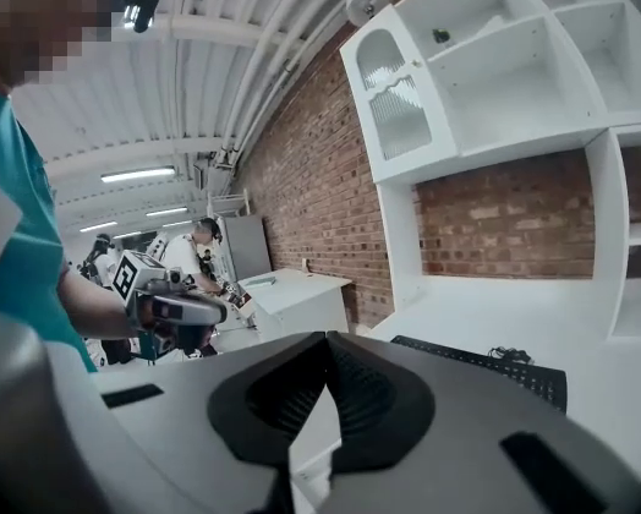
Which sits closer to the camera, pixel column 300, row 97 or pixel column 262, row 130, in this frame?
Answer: Pixel column 300, row 97
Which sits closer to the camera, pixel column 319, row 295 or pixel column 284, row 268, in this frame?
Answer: Pixel column 319, row 295
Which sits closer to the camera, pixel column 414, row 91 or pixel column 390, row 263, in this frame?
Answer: Pixel column 414, row 91
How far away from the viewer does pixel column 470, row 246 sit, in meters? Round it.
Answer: Around 0.65 m
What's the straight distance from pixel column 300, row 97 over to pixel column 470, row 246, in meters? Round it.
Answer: Around 1.67 m
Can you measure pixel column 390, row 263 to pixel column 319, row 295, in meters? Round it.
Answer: Around 0.61 m
